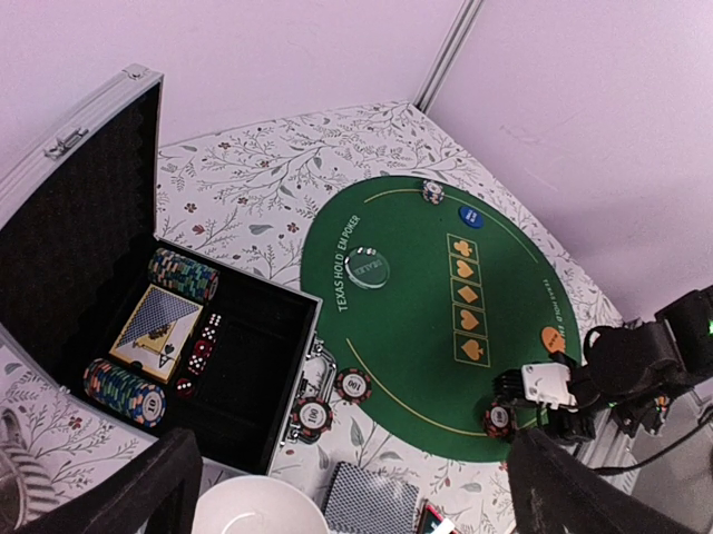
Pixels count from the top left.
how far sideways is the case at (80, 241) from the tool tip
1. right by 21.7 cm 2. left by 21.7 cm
2. left by 21.7 cm
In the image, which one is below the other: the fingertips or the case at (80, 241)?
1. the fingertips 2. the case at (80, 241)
1. the fingertips
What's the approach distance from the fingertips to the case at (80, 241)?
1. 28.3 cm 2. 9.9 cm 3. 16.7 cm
3. 16.7 cm
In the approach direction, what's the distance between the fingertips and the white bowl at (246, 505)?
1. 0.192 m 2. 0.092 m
2. 0.092 m
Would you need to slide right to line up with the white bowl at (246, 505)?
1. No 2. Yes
1. No
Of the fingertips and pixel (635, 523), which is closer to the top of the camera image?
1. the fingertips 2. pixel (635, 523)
1. the fingertips
